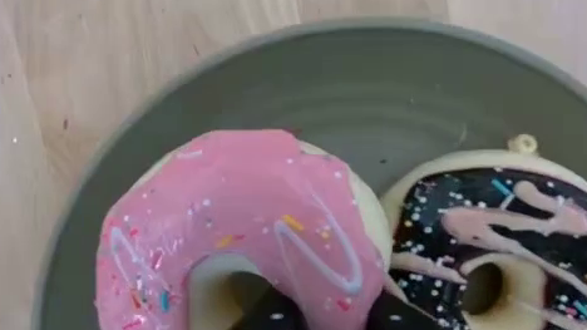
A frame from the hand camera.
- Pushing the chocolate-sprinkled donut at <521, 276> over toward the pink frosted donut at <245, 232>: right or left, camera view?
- left
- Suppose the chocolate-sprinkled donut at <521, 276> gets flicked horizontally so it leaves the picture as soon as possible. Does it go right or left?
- right
